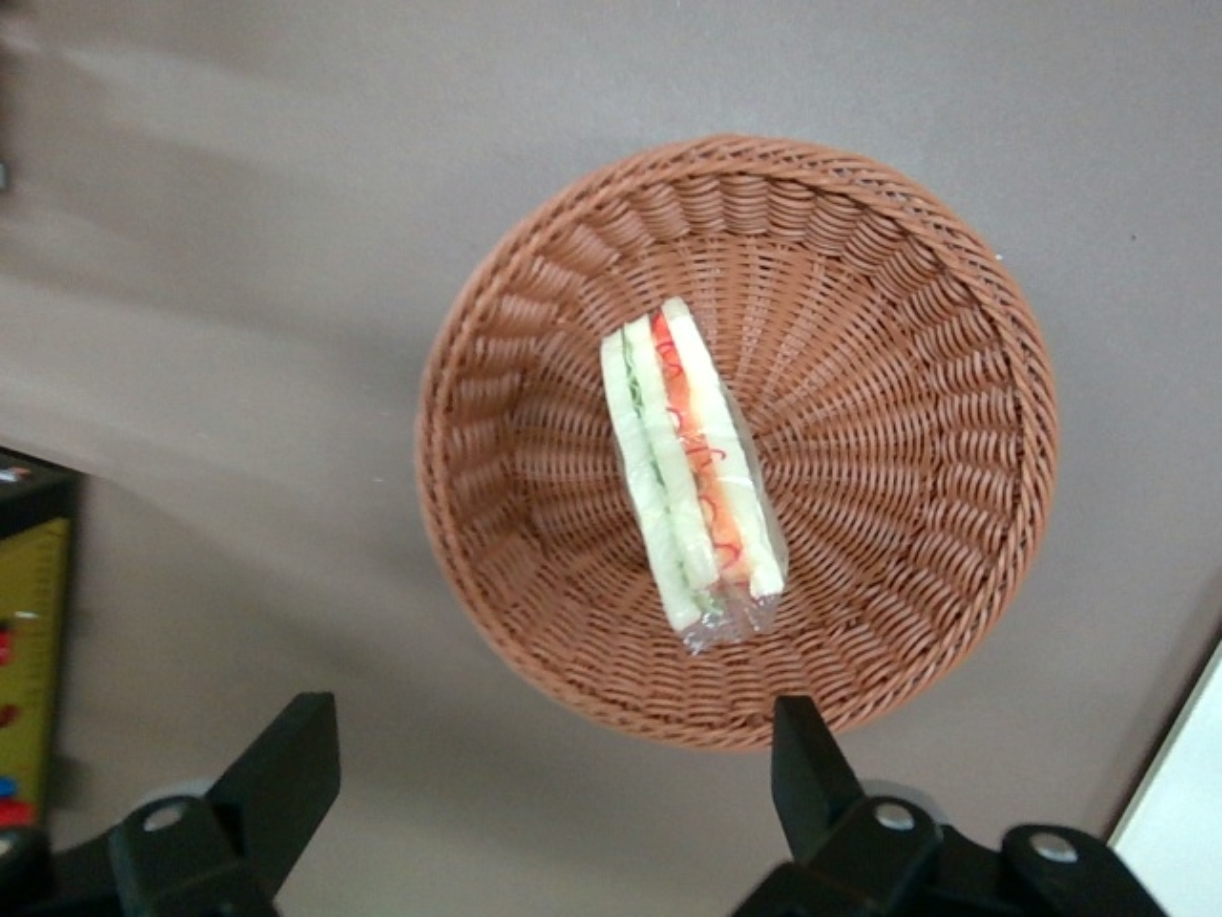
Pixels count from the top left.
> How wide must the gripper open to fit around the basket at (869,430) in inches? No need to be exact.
11
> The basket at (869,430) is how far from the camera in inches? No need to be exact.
14
